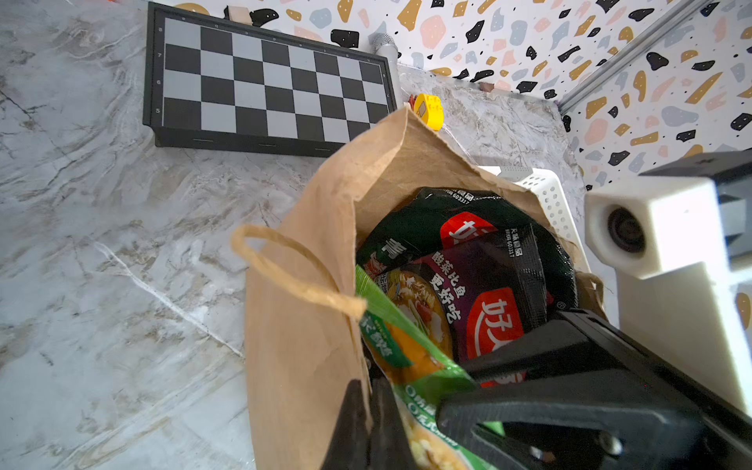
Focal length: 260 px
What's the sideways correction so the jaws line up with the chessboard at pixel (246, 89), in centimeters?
17.3 centimeters left

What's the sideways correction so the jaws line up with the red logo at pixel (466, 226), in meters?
0.074 meters right

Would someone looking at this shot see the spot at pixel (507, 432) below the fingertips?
Yes

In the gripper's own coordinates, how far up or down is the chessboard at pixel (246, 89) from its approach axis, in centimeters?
10.3 centimeters up

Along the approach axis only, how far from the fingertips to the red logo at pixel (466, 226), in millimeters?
Approx. 128 millimeters

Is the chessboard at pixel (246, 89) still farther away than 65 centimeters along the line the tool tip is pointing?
No

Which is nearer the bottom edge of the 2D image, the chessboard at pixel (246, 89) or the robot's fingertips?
The robot's fingertips

